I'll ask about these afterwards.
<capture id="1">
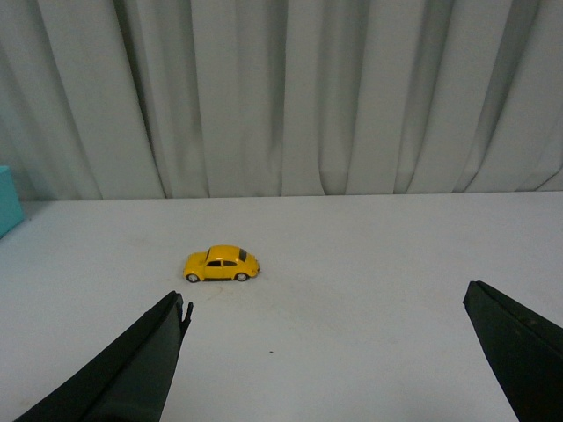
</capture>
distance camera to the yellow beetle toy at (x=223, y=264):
463 millimetres
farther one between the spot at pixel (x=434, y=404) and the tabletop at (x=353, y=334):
The tabletop at (x=353, y=334)
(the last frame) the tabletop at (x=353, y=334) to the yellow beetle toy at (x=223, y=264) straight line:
186 millimetres
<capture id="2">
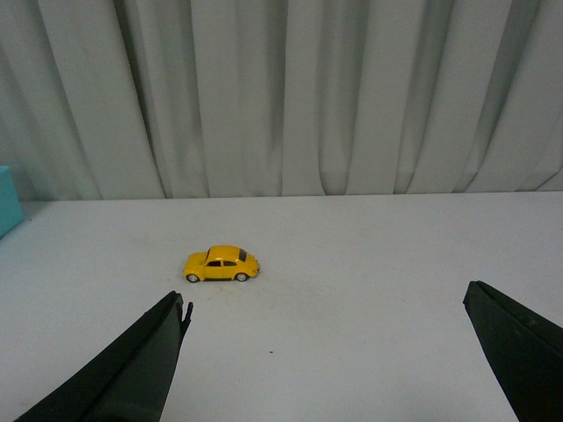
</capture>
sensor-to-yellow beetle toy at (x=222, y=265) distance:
462 millimetres
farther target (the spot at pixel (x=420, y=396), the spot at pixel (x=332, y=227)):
The spot at pixel (x=332, y=227)
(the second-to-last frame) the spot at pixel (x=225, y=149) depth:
598 millimetres
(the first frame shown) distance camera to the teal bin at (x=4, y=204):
567 millimetres
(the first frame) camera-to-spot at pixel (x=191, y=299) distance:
459 millimetres
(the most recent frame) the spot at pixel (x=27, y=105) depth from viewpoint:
548 millimetres
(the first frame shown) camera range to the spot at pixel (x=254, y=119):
573 millimetres
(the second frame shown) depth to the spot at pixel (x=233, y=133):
577 millimetres
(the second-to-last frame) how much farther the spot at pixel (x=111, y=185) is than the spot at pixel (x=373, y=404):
310 millimetres
